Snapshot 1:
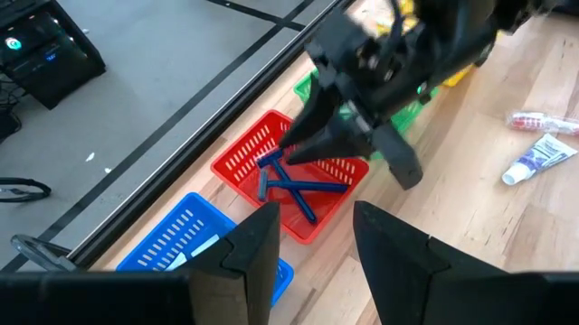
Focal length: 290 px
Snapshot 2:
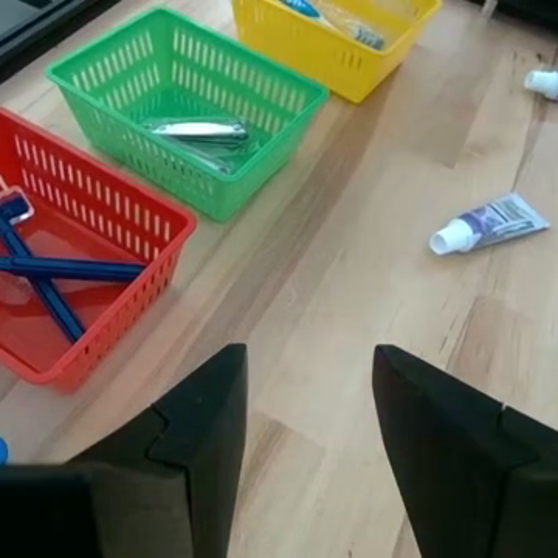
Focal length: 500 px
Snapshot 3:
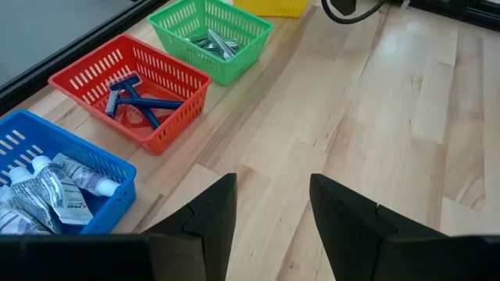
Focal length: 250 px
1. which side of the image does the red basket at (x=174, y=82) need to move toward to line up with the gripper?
right
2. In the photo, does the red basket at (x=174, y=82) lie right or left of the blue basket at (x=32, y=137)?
right
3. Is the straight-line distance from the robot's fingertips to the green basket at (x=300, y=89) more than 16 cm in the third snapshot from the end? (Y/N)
Y.
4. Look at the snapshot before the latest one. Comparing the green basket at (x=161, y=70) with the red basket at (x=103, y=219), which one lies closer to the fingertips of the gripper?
red basket
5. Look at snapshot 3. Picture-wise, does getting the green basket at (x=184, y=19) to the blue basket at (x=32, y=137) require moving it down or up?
down
